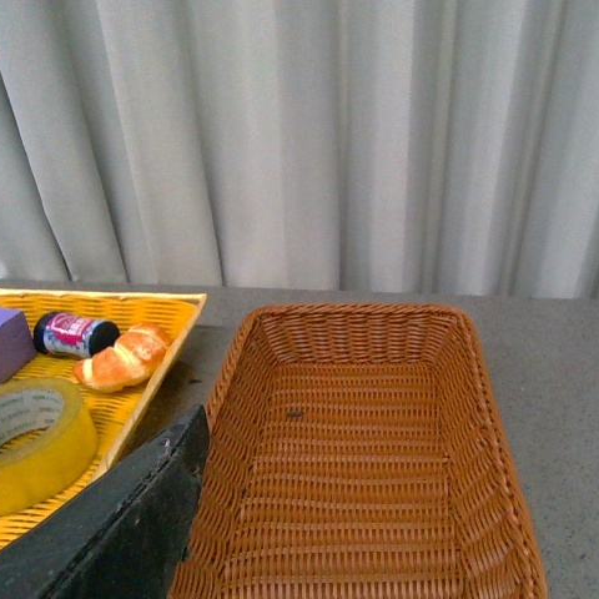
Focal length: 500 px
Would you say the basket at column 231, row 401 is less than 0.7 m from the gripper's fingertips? Yep.
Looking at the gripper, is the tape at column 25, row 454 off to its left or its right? left
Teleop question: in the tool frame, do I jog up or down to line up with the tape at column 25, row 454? down
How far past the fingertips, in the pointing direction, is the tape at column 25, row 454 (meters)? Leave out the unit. 0.195
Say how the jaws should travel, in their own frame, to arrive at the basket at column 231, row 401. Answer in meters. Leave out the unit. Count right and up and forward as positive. -0.124, -0.222, 0.260
